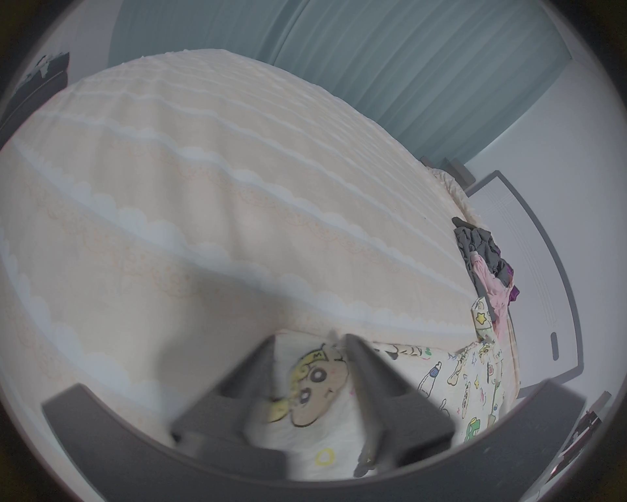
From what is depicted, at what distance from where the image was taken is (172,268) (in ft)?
0.23

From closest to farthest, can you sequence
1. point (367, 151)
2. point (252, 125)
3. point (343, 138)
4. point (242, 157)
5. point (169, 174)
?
point (169, 174) < point (242, 157) < point (252, 125) < point (343, 138) < point (367, 151)

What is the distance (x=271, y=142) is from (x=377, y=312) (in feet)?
0.67

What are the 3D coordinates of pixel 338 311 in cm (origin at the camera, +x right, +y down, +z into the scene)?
(1.8, 4.1, 11.0)

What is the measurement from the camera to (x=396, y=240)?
200 mm

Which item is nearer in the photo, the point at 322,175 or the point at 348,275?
the point at 348,275

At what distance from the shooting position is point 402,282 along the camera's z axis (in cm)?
16.4

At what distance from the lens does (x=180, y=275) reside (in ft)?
0.24

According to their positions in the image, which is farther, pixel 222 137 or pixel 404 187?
pixel 404 187

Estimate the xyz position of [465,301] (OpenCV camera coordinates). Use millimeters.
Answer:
(293, 97, 248)

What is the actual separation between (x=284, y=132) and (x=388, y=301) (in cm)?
23.7

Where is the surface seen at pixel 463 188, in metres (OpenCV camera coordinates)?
(1.224, -0.511, 1.041)

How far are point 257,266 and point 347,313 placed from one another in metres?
0.07

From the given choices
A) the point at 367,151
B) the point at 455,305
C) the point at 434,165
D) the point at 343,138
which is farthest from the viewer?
the point at 434,165

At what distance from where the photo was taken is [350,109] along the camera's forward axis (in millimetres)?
621

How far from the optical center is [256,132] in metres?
0.17

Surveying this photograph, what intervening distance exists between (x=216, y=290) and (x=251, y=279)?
0.02 metres

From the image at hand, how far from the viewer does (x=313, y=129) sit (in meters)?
0.26

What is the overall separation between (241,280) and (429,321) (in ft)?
0.64

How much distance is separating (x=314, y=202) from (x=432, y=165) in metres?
1.48

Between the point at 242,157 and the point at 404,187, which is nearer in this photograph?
the point at 242,157

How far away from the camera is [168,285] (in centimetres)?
6.8

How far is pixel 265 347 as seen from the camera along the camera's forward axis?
0.07 meters
